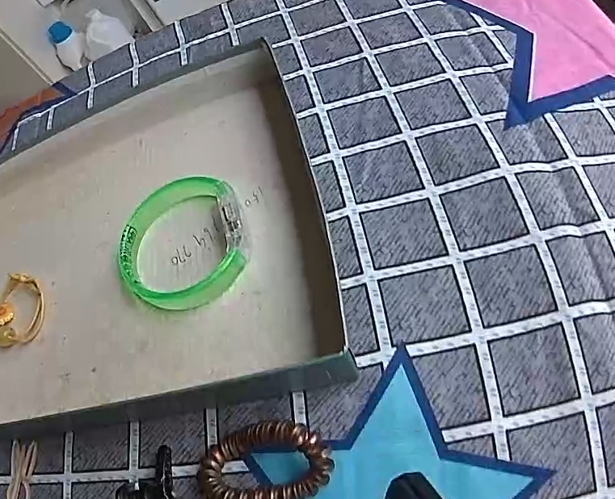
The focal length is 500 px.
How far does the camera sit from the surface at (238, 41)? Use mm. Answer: Looks like 358 mm.
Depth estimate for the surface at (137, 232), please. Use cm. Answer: About 27.7 cm.
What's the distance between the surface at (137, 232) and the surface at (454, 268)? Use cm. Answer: 17.5 cm or so.
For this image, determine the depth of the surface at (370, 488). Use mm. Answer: 191 mm or so.
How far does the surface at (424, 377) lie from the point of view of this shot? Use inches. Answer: Maybe 8.2 in.
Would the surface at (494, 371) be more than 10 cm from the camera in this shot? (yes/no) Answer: yes
